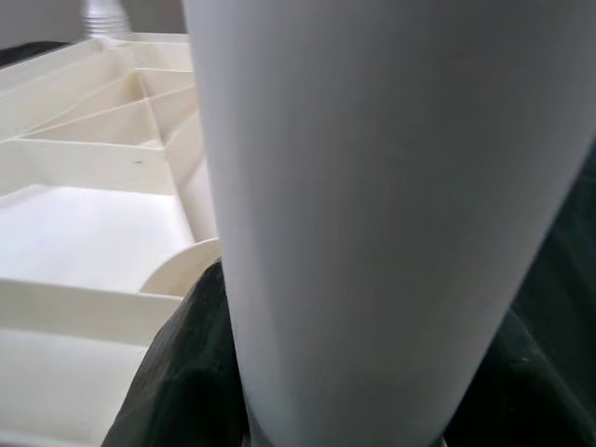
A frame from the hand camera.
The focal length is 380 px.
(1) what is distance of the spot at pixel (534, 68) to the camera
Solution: 4.0 centimeters.
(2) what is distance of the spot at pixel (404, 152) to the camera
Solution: 4.5 centimeters.
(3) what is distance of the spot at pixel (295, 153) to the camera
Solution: 4.7 centimeters.
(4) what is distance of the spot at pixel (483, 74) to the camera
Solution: 4.0 centimeters.
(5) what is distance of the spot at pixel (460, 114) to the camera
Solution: 4.2 centimeters.
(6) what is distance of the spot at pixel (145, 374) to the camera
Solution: 5.8 centimeters.
